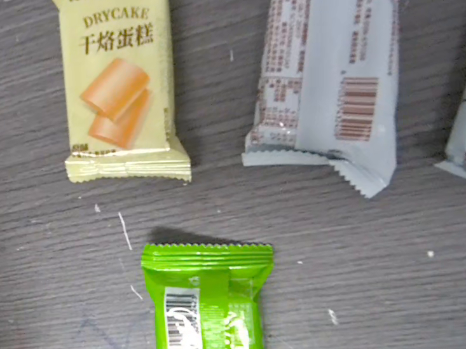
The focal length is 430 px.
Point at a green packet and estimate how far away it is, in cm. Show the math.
Position in the image: (206, 281)
Edge pixels: (157, 348), (264, 348)
Span in pixels = 264 − 157 = 107 px
Physical span ≈ 4.4 cm
Depth = focal length × physical span / span in pixels = 430 × 4.4 / 107 = 17.7 cm
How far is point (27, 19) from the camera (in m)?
0.194
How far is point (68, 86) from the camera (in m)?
0.177
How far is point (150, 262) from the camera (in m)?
0.184
